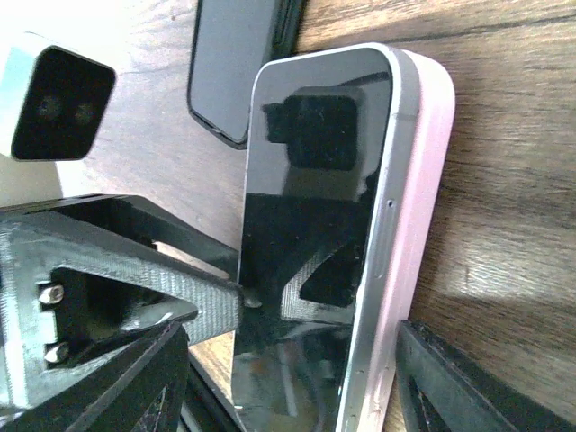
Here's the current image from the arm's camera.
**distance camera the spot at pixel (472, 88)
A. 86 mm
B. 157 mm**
A

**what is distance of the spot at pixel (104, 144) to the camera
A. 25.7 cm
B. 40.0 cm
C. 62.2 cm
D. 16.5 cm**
B

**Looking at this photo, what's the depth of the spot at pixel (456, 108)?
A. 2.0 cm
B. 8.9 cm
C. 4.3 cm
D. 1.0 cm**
B

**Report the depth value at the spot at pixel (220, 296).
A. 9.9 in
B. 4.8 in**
B

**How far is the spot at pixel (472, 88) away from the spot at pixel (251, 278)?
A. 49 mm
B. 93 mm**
B

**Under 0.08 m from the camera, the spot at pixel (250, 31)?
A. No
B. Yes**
A

